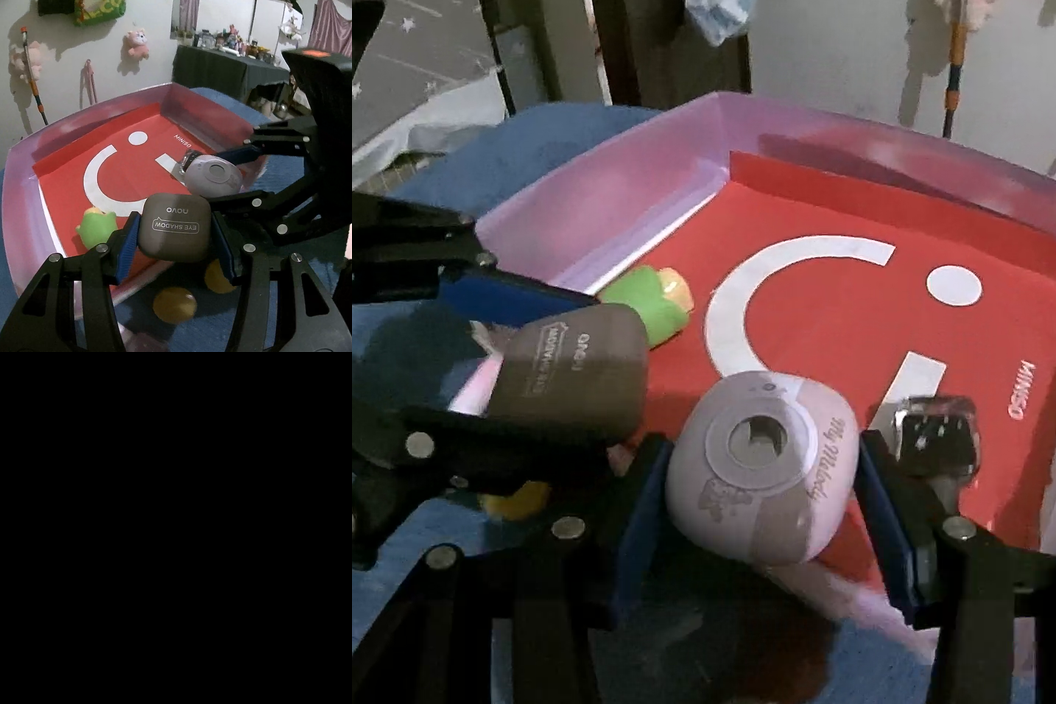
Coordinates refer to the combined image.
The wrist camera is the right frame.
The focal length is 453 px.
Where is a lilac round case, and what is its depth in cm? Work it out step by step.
Pixel: (761, 465)
Opposite edges: (674, 444), (852, 490)
Apparent span = √((852 - 674)² + (490 - 444)²) = 184 px
Real span ≈ 4.5 cm
Depth = focal length · real span / apparent span = 453 · 4.5 / 184 = 11.1 cm
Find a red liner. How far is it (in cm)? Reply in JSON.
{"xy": [981, 333], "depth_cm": 21.7}
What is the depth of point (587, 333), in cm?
12.8
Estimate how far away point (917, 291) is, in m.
0.24
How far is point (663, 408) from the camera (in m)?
0.20
